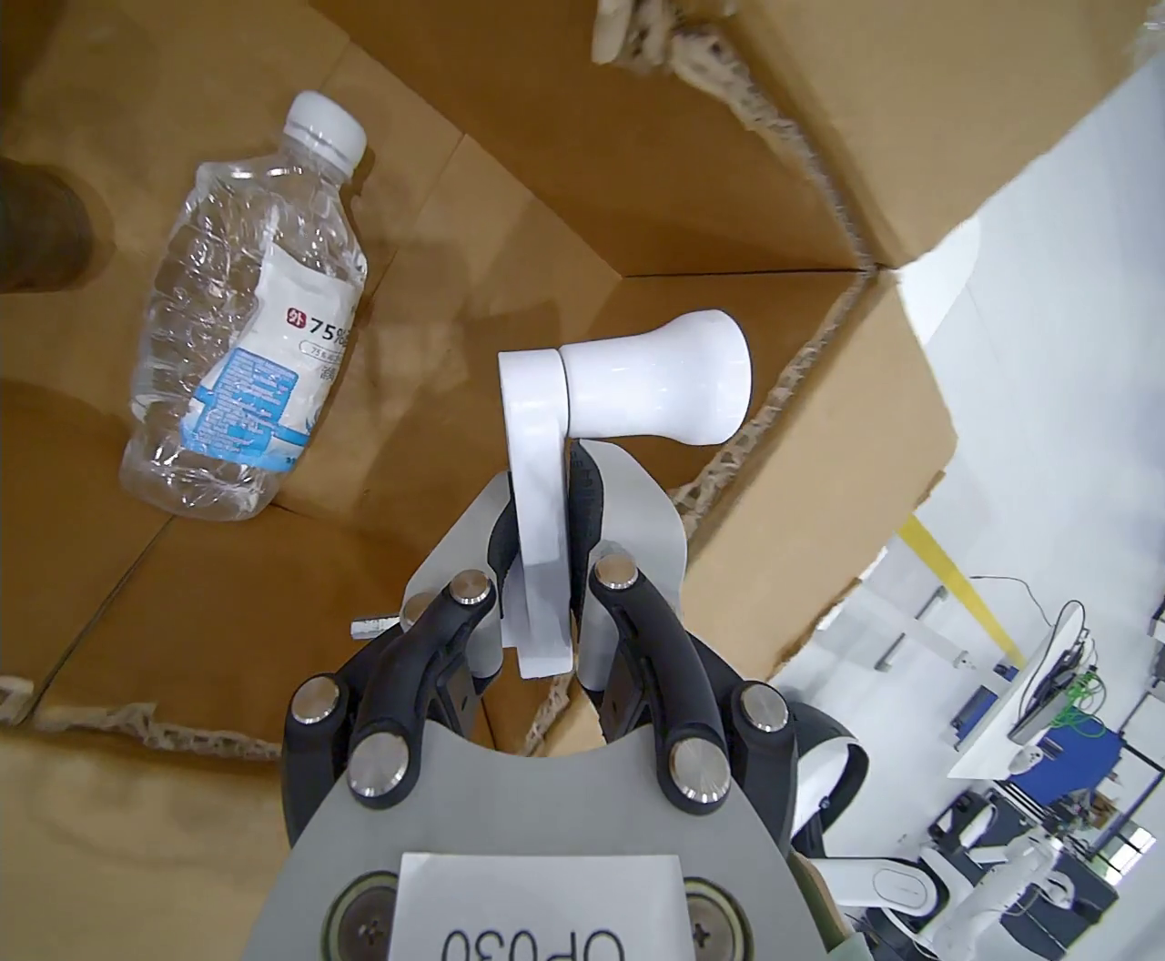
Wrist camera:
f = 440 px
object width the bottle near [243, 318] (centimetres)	8
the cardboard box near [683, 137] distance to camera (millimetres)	126
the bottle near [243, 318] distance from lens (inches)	7
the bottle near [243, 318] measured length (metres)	0.19
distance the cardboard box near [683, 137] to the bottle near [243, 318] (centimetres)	18
